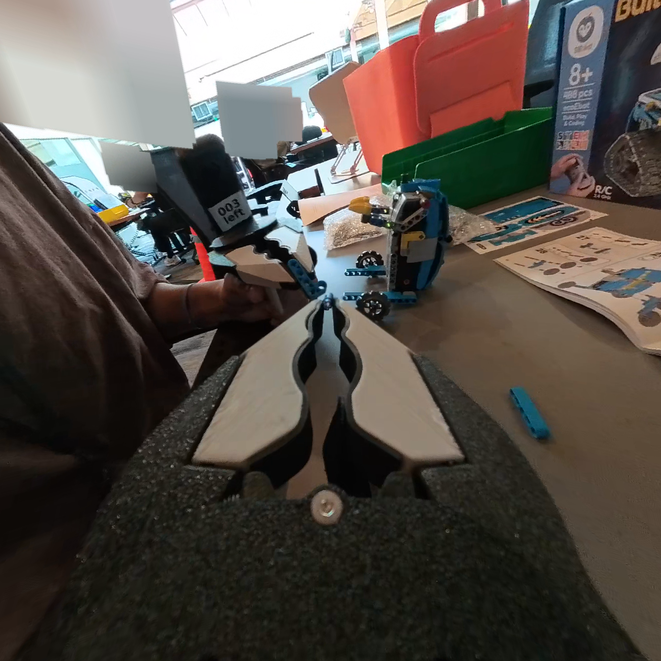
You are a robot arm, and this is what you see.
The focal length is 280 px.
### Now determine: the surface at (81, 393) or the surface at (629, 614), which is farther from the camera?
the surface at (81, 393)

### How far away from the viewer does the surface at (181, 210) sit?
1136 mm

### Compare the surface at (274, 242) with the surface at (420, 298): which one is closer to the camera?
the surface at (274, 242)

### Verify: the surface at (405, 420) has smaller depth from the camera than the surface at (50, 556). Return a boolean.
true

